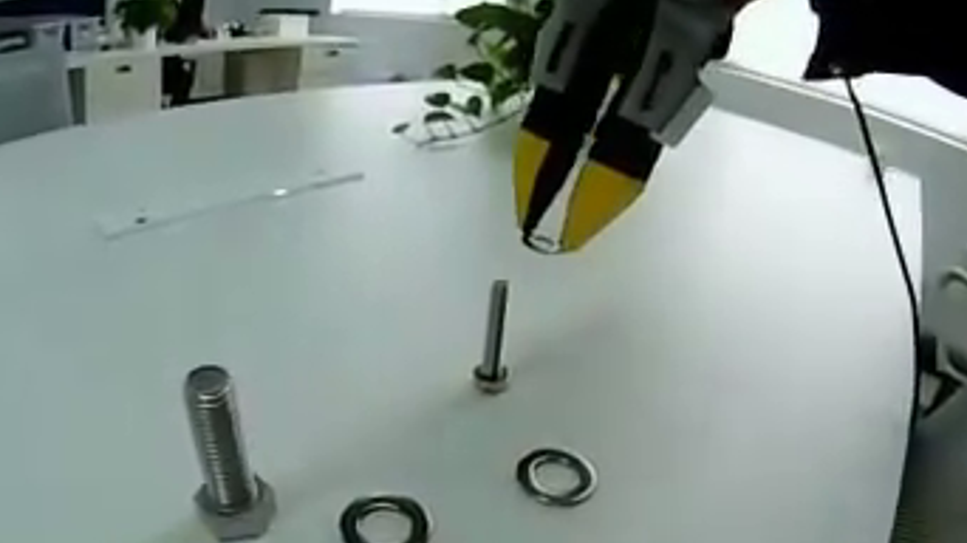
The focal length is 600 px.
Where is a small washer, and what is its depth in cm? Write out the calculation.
Position in the image: (535, 459)
Endpoints: (518, 476), (595, 476)
Span in pixels = 595 - 518 = 77 px
Real span ≈ 3.6 cm
Depth = focal length × real span / span in pixels = 600 × 3.6 / 77 = 28.1 cm
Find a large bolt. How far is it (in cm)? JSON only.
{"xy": [236, 499], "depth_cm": 20.3}
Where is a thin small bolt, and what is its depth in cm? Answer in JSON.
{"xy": [493, 374], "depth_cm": 31.5}
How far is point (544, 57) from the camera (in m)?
0.264
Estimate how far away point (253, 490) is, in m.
0.209
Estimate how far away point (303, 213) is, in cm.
52.7
